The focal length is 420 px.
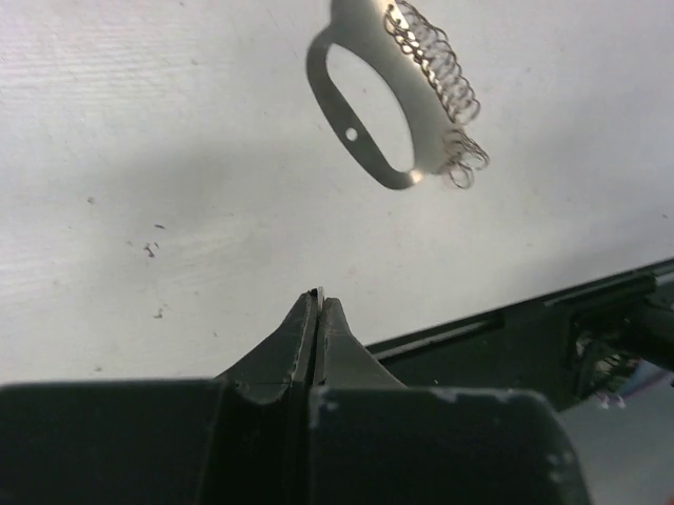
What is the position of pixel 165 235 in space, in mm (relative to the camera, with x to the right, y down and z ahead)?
(-103, -13, 251)

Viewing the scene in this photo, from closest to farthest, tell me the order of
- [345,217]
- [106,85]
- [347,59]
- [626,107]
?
[106,85], [347,59], [345,217], [626,107]

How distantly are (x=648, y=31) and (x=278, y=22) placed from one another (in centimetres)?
33.7

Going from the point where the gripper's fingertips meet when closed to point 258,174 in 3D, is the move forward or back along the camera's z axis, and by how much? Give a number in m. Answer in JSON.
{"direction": "forward", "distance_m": 0.114}

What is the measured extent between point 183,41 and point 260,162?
0.256 feet

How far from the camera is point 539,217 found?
1.231 feet

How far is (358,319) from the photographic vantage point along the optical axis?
32.8 cm

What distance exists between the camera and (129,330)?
259 millimetres

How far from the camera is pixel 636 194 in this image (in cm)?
42.2

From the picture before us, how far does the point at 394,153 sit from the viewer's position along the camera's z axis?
0.973 ft

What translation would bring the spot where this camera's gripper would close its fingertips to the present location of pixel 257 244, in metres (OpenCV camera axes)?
(-0.046, -0.026, 0.127)

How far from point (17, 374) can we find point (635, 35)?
533 mm

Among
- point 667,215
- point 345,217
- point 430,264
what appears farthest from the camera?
point 667,215

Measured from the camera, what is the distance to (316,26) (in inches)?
9.87

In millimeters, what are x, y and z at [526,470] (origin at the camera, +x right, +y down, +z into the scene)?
(14, 16, 30)

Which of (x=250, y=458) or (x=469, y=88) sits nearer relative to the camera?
(x=250, y=458)

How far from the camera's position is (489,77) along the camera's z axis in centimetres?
31.0

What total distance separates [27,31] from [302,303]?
197mm

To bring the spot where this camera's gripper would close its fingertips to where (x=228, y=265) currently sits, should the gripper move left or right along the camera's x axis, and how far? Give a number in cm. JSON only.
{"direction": "left", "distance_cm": 6.5}

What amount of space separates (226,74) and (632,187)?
408 millimetres

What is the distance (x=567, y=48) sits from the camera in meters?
0.332

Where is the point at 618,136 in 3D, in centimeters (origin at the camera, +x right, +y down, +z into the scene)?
(26.7, -11.4, 38.5)

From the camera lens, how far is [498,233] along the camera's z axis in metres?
0.361

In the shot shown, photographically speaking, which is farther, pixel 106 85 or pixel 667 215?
pixel 667 215

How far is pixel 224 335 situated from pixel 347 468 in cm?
27.0

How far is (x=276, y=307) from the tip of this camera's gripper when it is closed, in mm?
152

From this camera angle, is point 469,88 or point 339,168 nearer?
point 339,168
